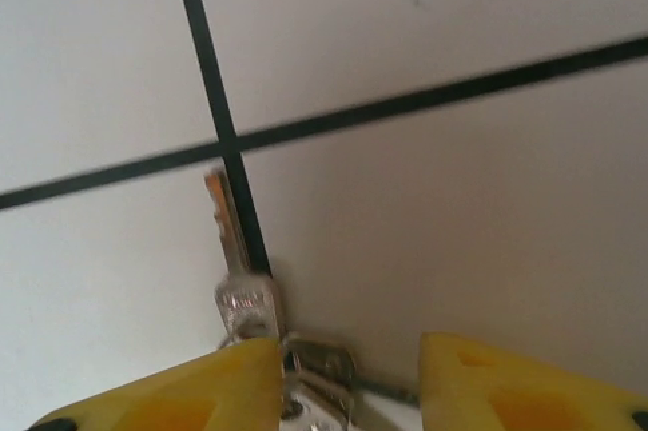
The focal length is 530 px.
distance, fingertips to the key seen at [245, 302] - 2.6 cm
